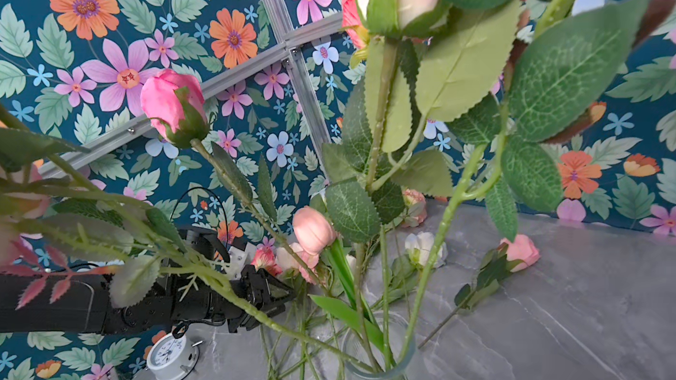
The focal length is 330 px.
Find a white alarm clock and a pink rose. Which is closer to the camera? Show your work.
White alarm clock: pixel (173, 356), depth ≈ 62.4 cm
Pink rose: pixel (315, 232), depth ≈ 29.2 cm
Depths: 29.2 < 62.4
Closer: pink rose
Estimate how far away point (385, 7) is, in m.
0.120
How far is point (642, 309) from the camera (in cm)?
42.2
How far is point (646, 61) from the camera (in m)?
0.401
